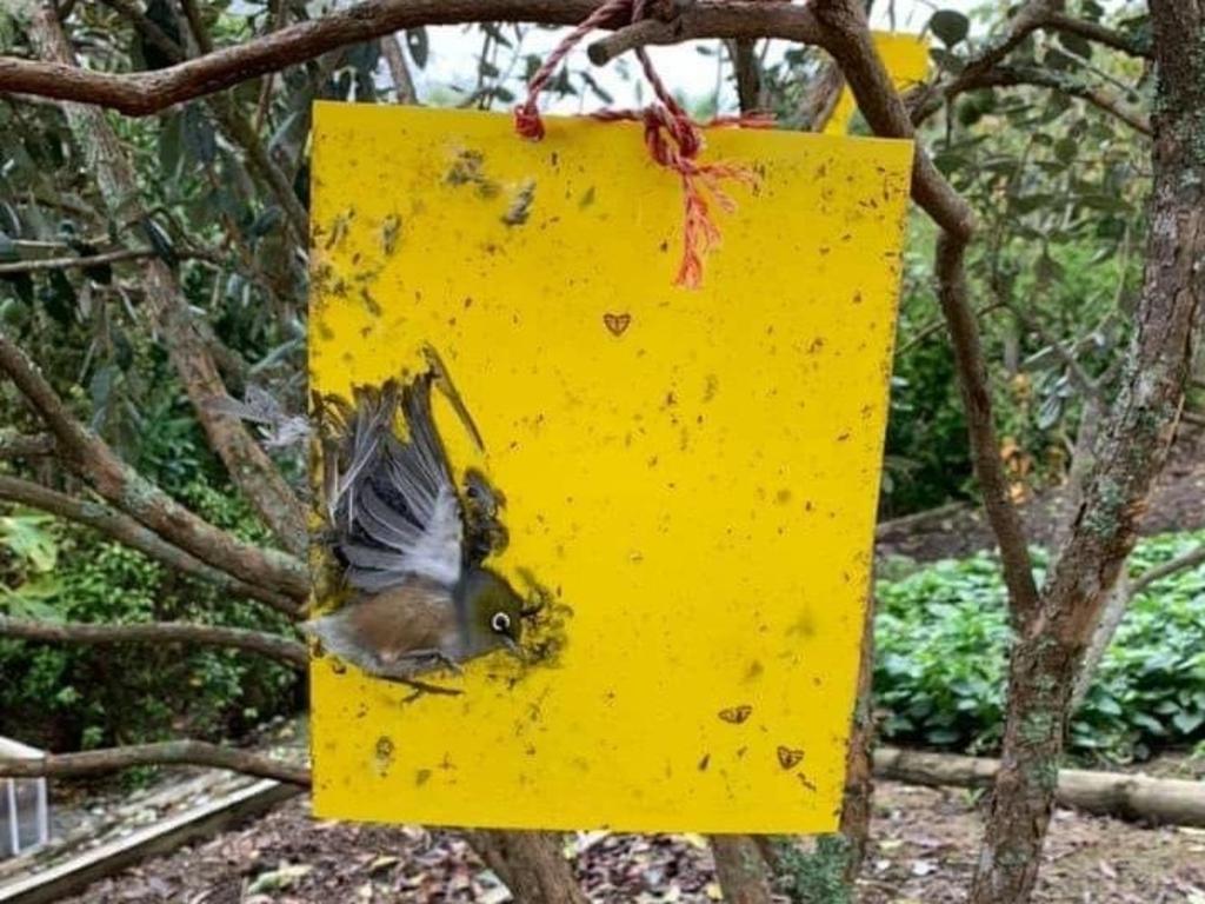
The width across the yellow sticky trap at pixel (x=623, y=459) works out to 188 millimeters.
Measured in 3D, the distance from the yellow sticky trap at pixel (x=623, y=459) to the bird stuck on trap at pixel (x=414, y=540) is 73 millimeters.
